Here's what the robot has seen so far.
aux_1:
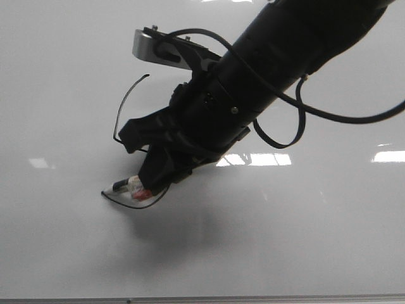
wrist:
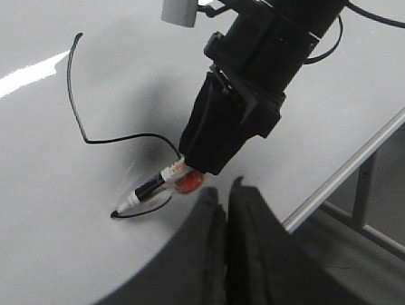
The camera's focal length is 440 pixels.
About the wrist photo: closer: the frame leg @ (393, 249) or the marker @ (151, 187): marker
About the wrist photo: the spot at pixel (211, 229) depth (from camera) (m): 0.10
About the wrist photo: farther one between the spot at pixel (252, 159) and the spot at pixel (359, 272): spot at pixel (359, 272)
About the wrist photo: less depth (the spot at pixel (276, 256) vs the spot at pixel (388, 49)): spot at pixel (276, 256)
